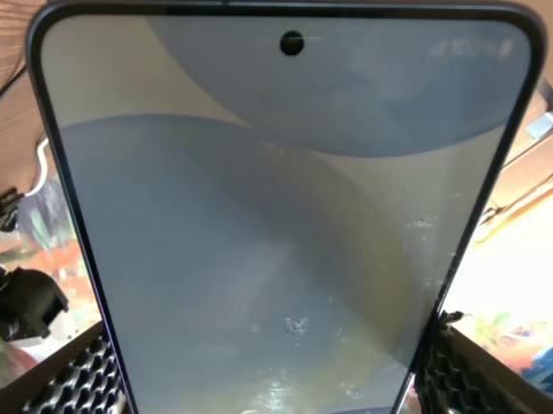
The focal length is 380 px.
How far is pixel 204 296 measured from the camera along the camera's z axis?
0.084 m

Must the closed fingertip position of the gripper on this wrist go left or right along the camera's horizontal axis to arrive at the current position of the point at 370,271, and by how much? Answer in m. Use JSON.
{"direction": "right", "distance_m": 0.027}

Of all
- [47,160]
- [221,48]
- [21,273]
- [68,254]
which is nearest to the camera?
[221,48]

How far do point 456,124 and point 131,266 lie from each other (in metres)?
0.069

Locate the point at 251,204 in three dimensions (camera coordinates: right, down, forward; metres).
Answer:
(-0.005, -0.001, 0.073)

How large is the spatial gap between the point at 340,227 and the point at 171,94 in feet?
0.133

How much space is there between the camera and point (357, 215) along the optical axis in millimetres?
75

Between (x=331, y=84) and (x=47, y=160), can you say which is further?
(x=47, y=160)

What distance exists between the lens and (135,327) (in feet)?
0.286

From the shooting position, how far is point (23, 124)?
0.420 m

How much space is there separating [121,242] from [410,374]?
78 mm

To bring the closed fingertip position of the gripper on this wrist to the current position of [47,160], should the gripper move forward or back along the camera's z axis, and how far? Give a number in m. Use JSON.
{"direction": "forward", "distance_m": 0.515}

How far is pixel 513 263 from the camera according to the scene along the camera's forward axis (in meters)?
1.058

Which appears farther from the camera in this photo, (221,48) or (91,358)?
(91,358)

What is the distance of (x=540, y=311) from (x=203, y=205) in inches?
53.06

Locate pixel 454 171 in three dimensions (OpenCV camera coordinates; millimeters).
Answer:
(33, -6, 70)

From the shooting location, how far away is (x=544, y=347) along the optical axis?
1.185 meters

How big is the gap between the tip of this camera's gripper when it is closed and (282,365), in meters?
0.011

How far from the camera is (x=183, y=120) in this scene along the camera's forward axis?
0.209ft

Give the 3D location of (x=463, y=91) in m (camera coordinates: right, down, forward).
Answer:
(0.031, -0.019, 0.063)

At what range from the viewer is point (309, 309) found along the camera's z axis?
87 millimetres

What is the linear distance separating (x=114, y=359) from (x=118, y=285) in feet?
0.084

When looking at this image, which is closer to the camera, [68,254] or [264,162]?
[264,162]

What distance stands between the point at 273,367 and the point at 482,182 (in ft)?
0.214

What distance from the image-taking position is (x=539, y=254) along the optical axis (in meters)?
1.039

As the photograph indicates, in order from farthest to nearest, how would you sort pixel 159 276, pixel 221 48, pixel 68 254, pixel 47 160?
pixel 68 254, pixel 47 160, pixel 159 276, pixel 221 48

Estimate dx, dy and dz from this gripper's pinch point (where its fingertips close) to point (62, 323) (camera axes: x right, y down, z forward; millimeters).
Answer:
(-281, 124, 390)
